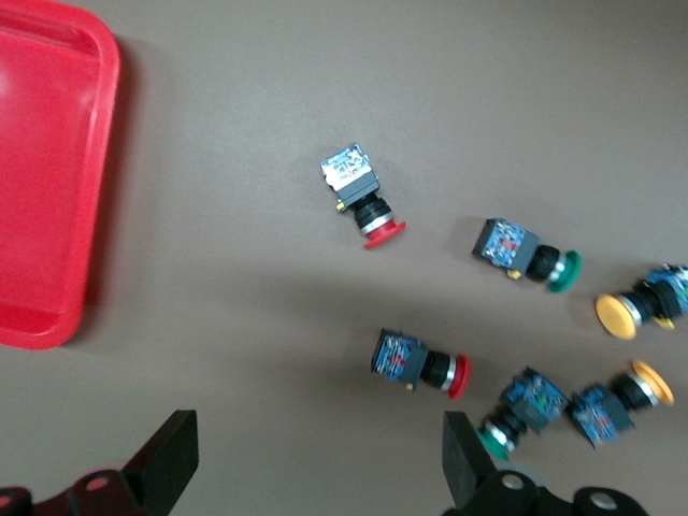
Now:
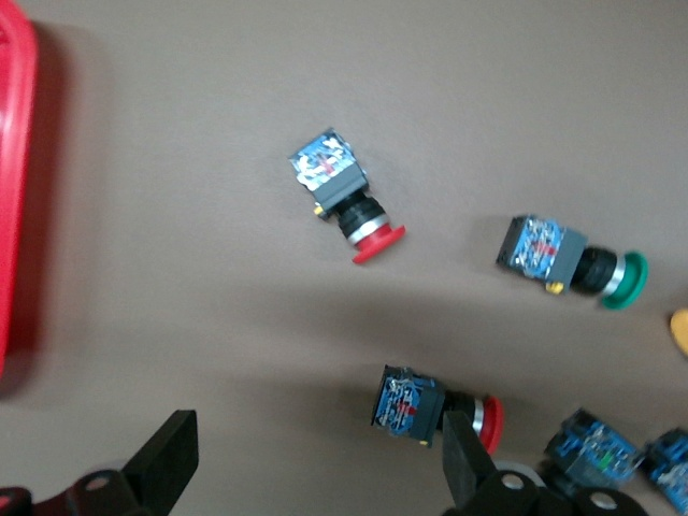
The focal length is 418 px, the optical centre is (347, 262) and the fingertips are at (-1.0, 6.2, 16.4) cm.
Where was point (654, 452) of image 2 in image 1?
[576, 398]
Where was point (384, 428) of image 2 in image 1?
[380, 375]
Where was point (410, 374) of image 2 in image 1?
[401, 336]
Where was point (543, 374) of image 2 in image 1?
[501, 339]
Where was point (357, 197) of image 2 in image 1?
[371, 197]
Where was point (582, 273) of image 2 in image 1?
[534, 264]
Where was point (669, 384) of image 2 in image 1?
[591, 349]
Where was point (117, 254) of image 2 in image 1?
[170, 230]
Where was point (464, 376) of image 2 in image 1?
[442, 338]
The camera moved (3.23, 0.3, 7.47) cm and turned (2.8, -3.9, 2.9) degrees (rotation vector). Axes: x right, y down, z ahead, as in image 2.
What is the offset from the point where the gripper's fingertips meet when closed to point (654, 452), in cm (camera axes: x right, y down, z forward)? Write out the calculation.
Same point in image 1: (576, 398)
Lens distortion: small
Corrected for the turn = (576, 398) rotated by (-2.8, 3.9, -2.9) degrees = (627, 414)
Disparity in y = 414 − 452 = -38 px
Pixels from centre = 414 − 262 = 152 px
Depth = (focal length × move down − pixels from centre × move ahead) / disparity = (418 × 0.3 − 152 × 7.47) / (-38) = (125.4 − 1135.44) / (-38) = -1010.04 / (-38) = 26.6 cm
Right of the camera ≈ 19.8 cm
Down from the camera ≈ 12.2 cm
From the fingertips = (right, down, depth) − fingertips = (19.8, 12.2, 26.6) − (-1.0, 6.2, 16.4) = (20.8, 6.0, 10.2) cm
Between the fingers? no
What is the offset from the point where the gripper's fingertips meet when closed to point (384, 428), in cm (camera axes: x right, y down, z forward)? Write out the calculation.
Same point in image 1: (380, 375)
Lens distortion: small
Corrected for the turn = (380, 375) rotated by (-2.8, 3.9, -2.9) degrees = (416, 396)
Disparity in x = 416 − 384 = 32 px
Pixels from centre = 416 − 347 = 69 px
Depth = (focal length × move right − pixels from centre × move ahead) / disparity = (418 × 3.23 − 69 × 7.47) / 32 = (1350.14 − 515.43) / 32 = 834.71 / 32 = 26.1 cm
Right of the camera = (x − centre x) × depth / focal length = (384 − 347) × 26.1 / 418 = 2.3 cm
Down from the camera = (y − centre y) × depth / focal length = (428 − 262) × 26.1 / 418 = 10.4 cm
From the fingertips = (right, down, depth) − fingertips = (2.3, 10.4, 26.1) − (-1.0, 6.2, 16.4) = (3.3, 4.2, 9.7) cm
Between the fingers? no
